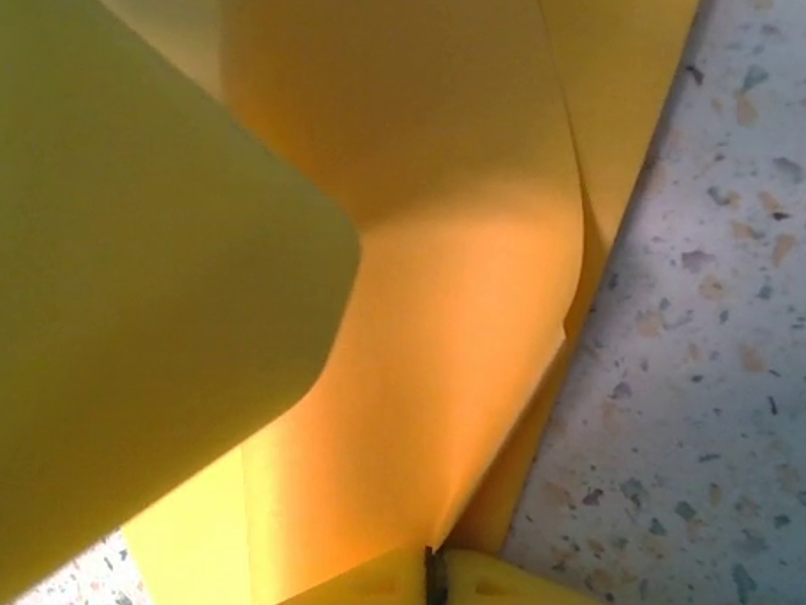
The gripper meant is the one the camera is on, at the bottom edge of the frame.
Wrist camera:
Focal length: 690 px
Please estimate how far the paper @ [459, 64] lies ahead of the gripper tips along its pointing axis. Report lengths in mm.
15 millimeters
